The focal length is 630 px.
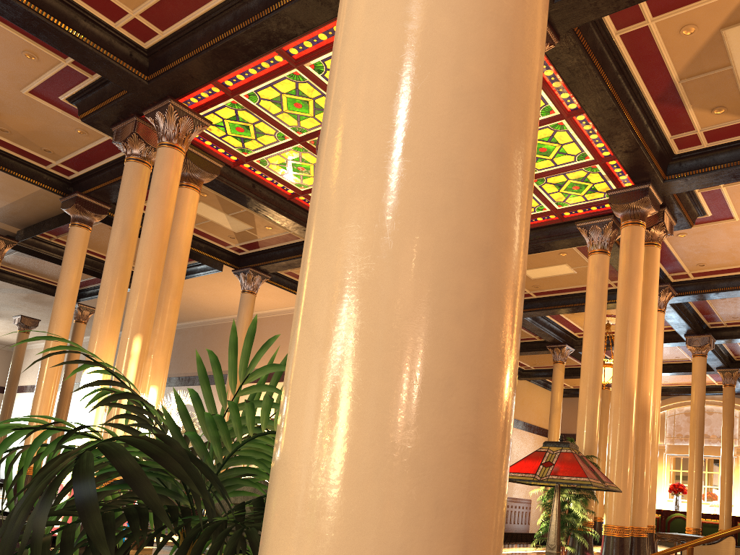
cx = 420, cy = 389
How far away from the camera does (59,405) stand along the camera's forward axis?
1909 centimetres

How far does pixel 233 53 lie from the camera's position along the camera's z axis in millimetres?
7301

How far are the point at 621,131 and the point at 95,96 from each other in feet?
23.7

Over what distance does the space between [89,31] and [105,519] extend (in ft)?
27.5

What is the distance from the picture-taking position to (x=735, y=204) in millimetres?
10215

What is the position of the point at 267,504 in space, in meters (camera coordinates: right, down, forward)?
(-0.21, 0.16, 0.87)

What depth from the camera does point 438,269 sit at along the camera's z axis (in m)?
0.82

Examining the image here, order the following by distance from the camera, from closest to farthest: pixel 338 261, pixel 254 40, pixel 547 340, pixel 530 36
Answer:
pixel 338 261, pixel 530 36, pixel 254 40, pixel 547 340

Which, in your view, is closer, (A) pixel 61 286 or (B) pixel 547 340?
(A) pixel 61 286

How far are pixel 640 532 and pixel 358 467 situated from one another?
9.37 meters

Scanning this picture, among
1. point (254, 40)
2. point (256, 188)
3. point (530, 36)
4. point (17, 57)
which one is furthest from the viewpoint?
point (256, 188)

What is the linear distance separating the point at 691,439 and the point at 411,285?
17.0 meters

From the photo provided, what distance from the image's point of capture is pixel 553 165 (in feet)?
31.3

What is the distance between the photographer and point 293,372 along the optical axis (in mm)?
871

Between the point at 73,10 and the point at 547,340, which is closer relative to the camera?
the point at 73,10

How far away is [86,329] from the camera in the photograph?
25243mm

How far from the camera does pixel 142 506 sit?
122 cm

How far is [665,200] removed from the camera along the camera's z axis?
9.70m

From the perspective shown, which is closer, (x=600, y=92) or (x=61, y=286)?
(x=600, y=92)

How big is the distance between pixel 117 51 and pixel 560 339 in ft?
44.3

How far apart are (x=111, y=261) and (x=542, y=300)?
399 inches

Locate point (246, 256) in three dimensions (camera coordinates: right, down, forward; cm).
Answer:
(-406, -310, 1462)

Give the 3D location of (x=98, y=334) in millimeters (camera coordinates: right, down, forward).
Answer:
(-4344, -736, 8486)
